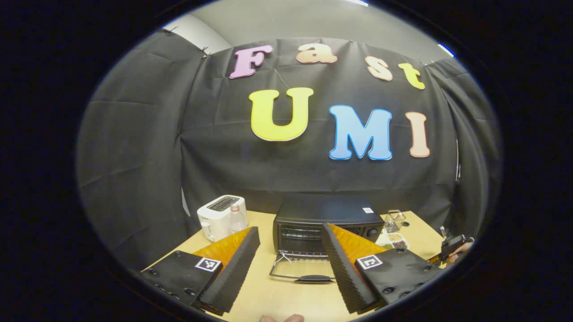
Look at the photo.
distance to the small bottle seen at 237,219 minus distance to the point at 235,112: -11.9 inches
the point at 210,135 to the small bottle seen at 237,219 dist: 23.9 inches
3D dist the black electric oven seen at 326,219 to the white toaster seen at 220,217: 14.8 inches
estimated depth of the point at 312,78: 25.7 inches
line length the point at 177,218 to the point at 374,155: 50.3 inches
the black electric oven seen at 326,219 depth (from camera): 15.3 inches
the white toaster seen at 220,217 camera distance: 18.0 inches
